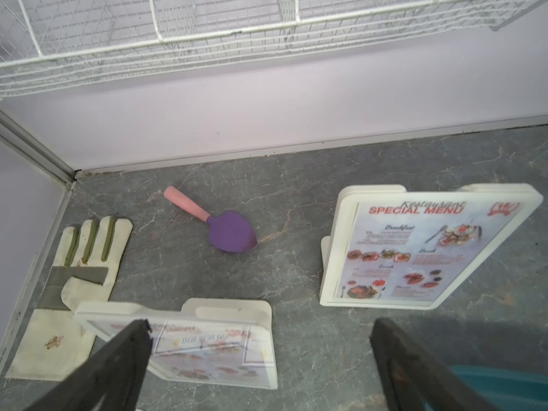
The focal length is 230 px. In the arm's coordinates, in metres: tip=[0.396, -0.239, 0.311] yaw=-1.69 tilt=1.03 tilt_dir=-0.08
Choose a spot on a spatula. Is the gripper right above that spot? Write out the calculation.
Spatula: at (212, 225)
Where the gripper would land: (266, 344)
Offset right in the picture ≈ -0.106 m
Offset up in the picture ≈ 0.196 m
Picture right, in the arm's axes = (cos(yaw), sin(yaw)) = (cos(-1.69), sin(-1.69)) = (-0.119, -0.993)
Picture up, in the arm's axes = (-sin(yaw), cos(yaw)) = (0.993, -0.119)
Move = offset right · picture right + offset up · picture up = -0.106 · (-0.119, -0.993) + 0.196 · (0.993, -0.119) = (0.207, 0.082) m
Goal = tip + move = (0.396, -0.239) + (0.207, 0.082) = (0.603, -0.157) m
Length of the move = √(0.207² + 0.082²) = 0.223 m
Lined up (within 0.02 m)? 0.223 ≥ 0.02, so no
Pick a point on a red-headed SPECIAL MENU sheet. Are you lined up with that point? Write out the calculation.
Red-headed SPECIAL MENU sheet: at (418, 253)
Where the gripper would land: (266, 344)
Offset right in the picture ≈ 0.168 m
Offset up in the picture ≈ 0.082 m
Picture right, in the arm's axes = (cos(yaw), sin(yaw)) = (cos(-1.69), sin(-1.69)) = (-0.119, -0.993)
Picture up, in the arm's axes = (-sin(yaw), cos(yaw)) = (0.993, -0.119)
Move = offset right · picture right + offset up · picture up = 0.168 · (-0.119, -0.993) + 0.082 · (0.993, -0.119) = (0.061, -0.177) m
Goal = tip + move = (0.396, -0.239) + (0.061, -0.177) = (0.457, -0.416) m
Length of the move = √(0.061² + (-0.177)²) = 0.187 m
Lined up (within 0.02 m)? 0.187 ≥ 0.02, so no
